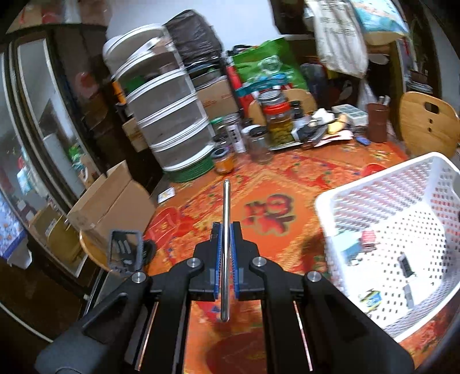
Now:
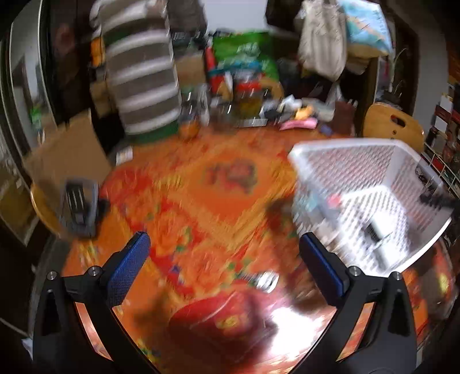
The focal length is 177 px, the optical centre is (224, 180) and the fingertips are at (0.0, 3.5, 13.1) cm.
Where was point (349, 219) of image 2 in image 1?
[383, 254]
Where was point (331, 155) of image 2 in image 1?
[361, 193]
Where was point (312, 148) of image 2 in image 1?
[341, 191]
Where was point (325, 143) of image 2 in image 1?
[353, 183]
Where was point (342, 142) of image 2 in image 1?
[372, 176]
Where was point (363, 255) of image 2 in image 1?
[392, 296]
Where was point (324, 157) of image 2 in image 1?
[353, 198]
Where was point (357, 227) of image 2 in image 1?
[390, 263]
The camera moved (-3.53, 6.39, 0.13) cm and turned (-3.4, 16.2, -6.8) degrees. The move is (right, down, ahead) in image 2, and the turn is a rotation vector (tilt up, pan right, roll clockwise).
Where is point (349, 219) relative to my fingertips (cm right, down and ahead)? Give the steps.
Match in image 1: (383, 254)
Lens distortion: too large to triangulate
Estimated depth ≈ 25.6 cm
Right of the camera ≈ 22.7 cm
Down from the camera ≈ 7.0 cm
Offset = (right, down, depth) - fingertips = (22.7, 7.0, 25.6) - (0.0, 3.5, 13.1) = (22.7, 3.5, 12.5) cm
Between the fingers? no
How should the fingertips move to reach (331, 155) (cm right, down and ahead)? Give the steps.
Match in image 1: (361, 193)
Lens distortion: too large to triangulate
Estimated depth ≈ 24.4 cm
Right of the camera ≈ 17.2 cm
Down from the camera ≈ -4.1 cm
Offset = (right, down, depth) - fingertips = (17.2, -4.1, 24.4) - (0.0, 3.5, 13.1) = (17.2, -7.6, 11.3) cm
Between the fingers? no
